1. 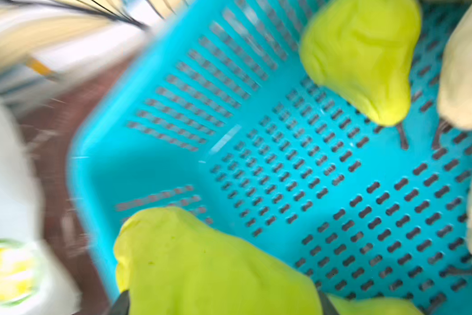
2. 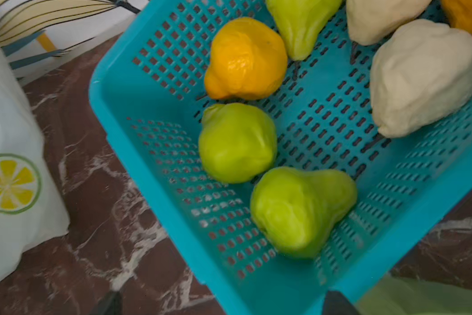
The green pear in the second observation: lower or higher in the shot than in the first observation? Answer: Lower
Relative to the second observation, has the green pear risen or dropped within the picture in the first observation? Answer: Risen
